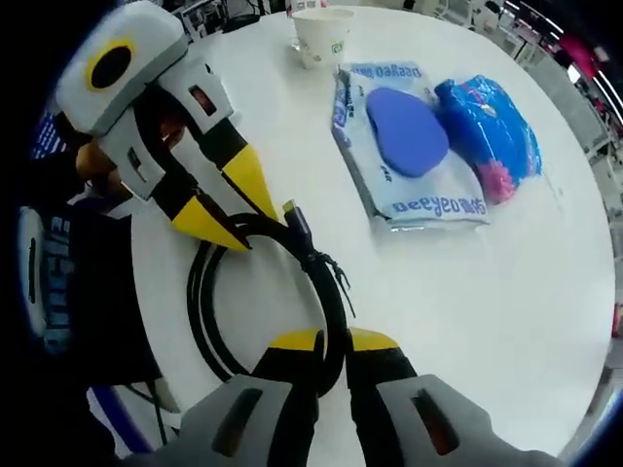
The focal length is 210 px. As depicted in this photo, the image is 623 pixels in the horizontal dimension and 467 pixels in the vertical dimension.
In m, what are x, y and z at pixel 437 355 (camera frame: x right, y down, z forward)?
(0.088, 0.099, 0.135)

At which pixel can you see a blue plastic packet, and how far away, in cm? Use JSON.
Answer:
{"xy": [491, 131], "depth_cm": 12.7}

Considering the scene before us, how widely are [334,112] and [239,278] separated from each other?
170mm

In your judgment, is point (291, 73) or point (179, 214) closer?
point (179, 214)

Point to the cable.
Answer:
(199,311)

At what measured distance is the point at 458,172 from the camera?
15.3 cm

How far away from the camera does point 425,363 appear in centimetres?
13.3

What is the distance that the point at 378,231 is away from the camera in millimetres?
155

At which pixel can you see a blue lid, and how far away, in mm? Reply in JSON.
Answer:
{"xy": [409, 146], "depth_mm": 158}

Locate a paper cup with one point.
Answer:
(323, 37)

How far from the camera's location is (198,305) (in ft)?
0.438

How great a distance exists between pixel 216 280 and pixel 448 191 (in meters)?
0.201

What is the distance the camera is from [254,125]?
178 mm

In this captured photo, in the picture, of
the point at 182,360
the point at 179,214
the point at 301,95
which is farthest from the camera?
the point at 301,95

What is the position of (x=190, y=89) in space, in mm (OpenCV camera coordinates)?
(-80, -83, 73)

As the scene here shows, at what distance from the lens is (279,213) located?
157 mm

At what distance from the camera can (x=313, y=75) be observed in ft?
0.650

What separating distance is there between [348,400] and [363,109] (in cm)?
26.2

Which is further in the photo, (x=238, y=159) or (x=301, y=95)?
(x=301, y=95)

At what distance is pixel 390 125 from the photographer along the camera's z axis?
16.3 centimetres
